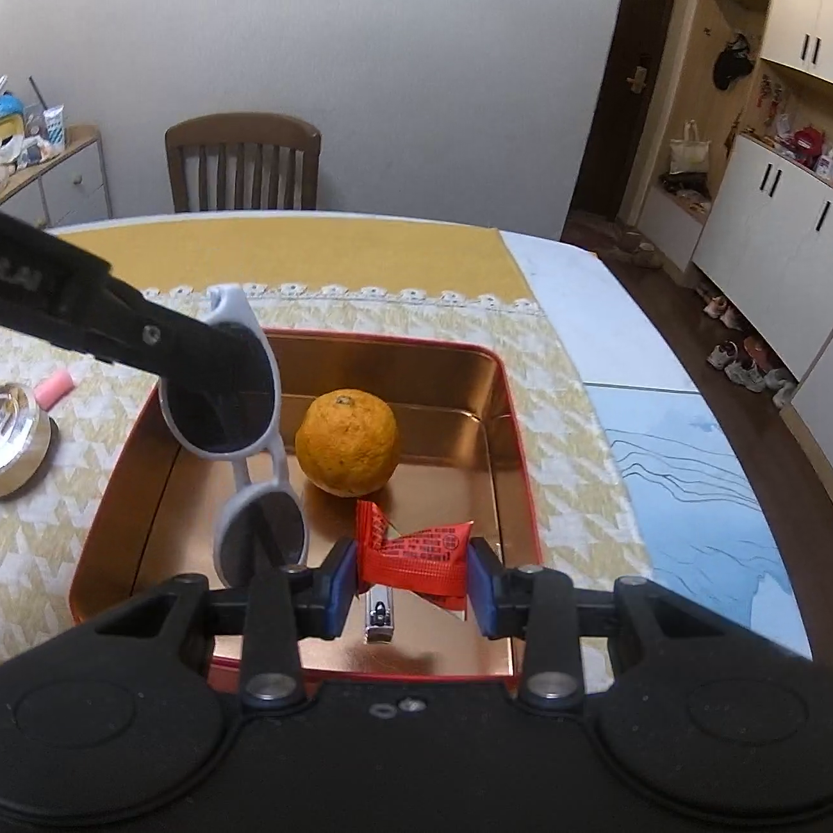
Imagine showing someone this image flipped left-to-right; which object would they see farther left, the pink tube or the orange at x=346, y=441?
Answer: The orange.
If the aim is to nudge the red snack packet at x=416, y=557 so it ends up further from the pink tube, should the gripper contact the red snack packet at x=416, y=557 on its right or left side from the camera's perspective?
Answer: Left.
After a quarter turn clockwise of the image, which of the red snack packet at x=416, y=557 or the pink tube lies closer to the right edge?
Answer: The pink tube.
